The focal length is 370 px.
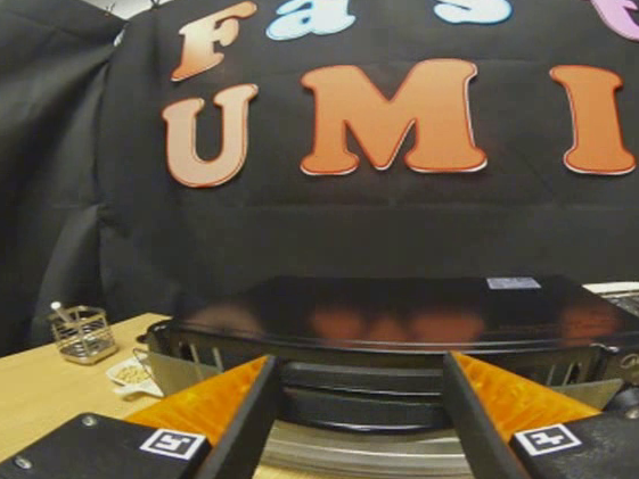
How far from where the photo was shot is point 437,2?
1.931 feet

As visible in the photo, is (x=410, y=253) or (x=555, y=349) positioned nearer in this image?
(x=555, y=349)

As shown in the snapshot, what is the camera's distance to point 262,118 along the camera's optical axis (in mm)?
774

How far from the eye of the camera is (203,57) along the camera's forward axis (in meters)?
0.813

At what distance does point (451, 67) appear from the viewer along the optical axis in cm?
60.3

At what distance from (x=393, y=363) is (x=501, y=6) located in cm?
79.7

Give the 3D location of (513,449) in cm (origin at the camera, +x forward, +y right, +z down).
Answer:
(6.8, 4.7, 6.3)

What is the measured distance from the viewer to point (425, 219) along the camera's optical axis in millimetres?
681

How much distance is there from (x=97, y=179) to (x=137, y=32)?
0.553 meters

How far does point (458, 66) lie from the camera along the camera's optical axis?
0.598 metres

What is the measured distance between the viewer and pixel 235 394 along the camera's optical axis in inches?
4.65

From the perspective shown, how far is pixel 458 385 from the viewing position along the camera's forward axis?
0.385 feet

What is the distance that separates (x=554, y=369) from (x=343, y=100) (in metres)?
0.670

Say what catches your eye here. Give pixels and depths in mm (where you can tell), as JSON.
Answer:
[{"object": "toaster oven", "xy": [409, 333]}, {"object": "small dish", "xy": [132, 373], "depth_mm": 524}, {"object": "wooden table", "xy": [0, 396]}, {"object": "wire basket", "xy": [83, 333]}]

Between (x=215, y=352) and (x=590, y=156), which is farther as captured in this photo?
(x=590, y=156)

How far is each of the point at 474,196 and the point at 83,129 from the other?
113.3 cm

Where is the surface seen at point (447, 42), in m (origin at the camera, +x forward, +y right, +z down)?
(0.601, 0.245, -0.455)
